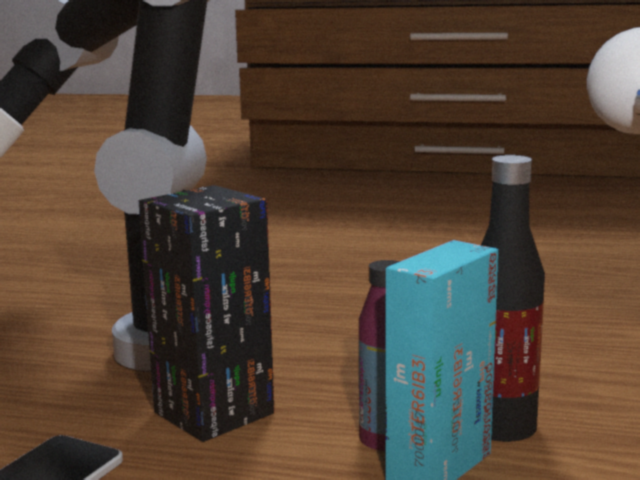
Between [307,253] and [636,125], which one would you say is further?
[307,253]

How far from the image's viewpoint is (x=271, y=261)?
1.25 m

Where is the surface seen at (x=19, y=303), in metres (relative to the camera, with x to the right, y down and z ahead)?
(-0.362, 0.077, 1.105)

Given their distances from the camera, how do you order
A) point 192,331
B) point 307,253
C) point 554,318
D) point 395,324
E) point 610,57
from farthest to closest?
point 307,253 → point 554,318 → point 192,331 → point 395,324 → point 610,57

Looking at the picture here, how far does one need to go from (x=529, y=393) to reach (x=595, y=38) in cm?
98.1

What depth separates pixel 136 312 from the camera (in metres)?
0.92

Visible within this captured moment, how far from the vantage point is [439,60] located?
1.63 metres

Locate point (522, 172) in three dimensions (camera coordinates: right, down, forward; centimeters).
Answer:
(15.7, -5.2, 71.0)

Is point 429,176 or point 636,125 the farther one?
point 429,176

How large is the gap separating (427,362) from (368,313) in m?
0.09

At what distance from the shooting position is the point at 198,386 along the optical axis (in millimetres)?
750

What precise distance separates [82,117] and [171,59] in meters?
1.86

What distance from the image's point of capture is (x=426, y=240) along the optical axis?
133.5 centimetres

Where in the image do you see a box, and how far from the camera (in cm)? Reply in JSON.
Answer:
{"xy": [440, 361], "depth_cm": 65.2}

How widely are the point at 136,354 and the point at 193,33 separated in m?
0.31

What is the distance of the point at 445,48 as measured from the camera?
1.62m

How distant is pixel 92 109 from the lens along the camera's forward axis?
2766 millimetres

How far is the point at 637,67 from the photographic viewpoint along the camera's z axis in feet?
1.81
